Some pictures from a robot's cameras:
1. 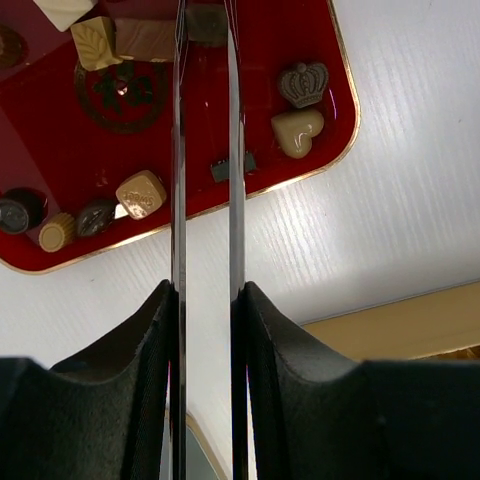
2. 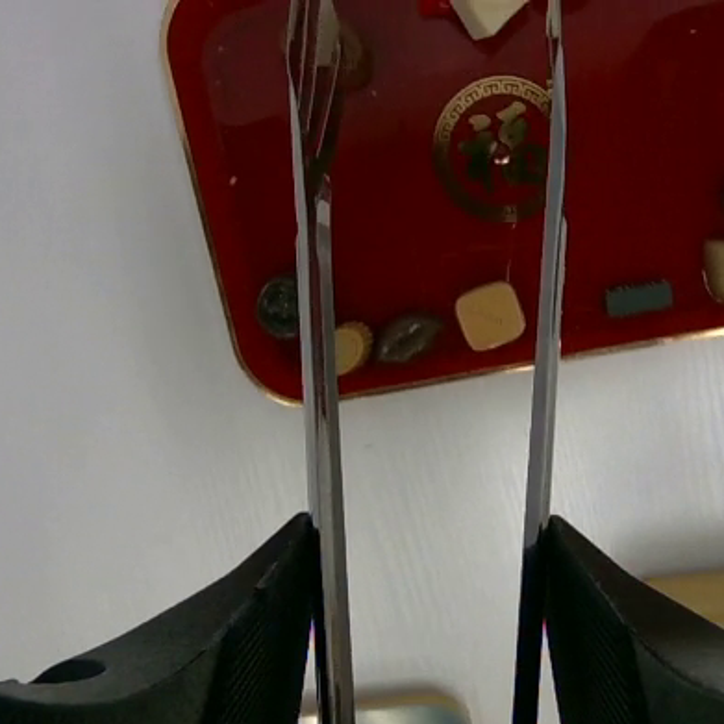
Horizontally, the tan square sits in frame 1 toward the left.
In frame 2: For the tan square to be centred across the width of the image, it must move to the left.
